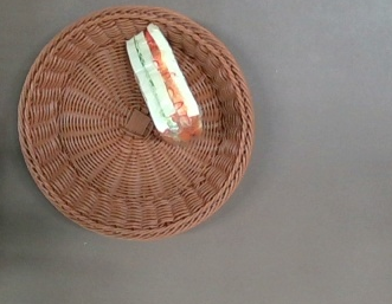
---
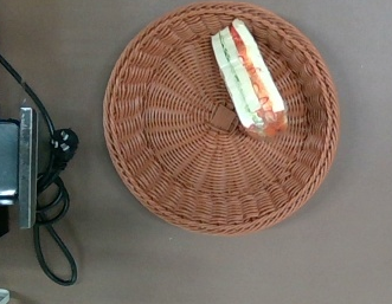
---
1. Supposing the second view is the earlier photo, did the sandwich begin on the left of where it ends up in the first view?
no
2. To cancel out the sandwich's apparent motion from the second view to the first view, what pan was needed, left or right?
left
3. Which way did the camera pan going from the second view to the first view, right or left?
right
